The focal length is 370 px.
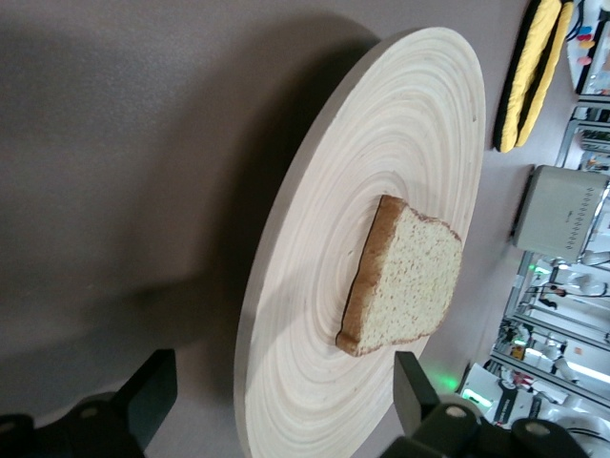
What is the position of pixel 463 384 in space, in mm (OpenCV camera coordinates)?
(488, 473, 1151)

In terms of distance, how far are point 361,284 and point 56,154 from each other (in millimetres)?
205

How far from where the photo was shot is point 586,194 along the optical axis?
0.97 meters

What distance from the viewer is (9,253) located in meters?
0.11

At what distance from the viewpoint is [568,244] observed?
3.296 ft

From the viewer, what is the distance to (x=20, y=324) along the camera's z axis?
11.9cm

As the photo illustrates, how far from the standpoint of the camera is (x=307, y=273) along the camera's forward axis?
0.21m

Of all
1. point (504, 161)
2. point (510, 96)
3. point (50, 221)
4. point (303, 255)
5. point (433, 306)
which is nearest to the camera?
point (50, 221)

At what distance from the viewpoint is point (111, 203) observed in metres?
0.13

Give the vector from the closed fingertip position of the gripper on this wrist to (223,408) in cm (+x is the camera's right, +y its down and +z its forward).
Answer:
(-4.0, 4.3, 5.6)

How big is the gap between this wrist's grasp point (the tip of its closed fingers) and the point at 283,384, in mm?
54

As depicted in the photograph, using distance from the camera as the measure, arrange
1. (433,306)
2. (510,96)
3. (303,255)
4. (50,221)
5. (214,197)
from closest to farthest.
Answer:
(50,221), (214,197), (303,255), (433,306), (510,96)

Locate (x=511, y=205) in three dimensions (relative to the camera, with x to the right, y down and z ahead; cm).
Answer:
(51.0, -6.9, 92.1)

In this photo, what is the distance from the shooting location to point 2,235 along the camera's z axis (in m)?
0.11

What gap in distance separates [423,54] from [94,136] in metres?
0.17

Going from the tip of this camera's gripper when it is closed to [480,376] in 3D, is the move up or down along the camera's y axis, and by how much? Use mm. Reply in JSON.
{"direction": "down", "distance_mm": 390}

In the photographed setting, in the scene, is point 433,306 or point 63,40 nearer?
point 63,40

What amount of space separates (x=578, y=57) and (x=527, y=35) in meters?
0.92

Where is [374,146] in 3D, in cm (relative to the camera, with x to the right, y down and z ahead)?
(4.0, -5.3, 22.5)

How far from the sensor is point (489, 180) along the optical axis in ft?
2.06

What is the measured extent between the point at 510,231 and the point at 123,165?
3.673 feet

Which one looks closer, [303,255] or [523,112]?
[303,255]

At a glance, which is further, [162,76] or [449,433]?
[162,76]

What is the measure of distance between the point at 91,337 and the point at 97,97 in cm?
8.7

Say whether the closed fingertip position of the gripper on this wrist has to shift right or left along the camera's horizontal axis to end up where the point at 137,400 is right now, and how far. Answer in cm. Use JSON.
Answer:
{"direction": "left", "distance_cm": 4.4}

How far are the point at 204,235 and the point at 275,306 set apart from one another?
0.05 m

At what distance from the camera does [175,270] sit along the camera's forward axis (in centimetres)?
16.2
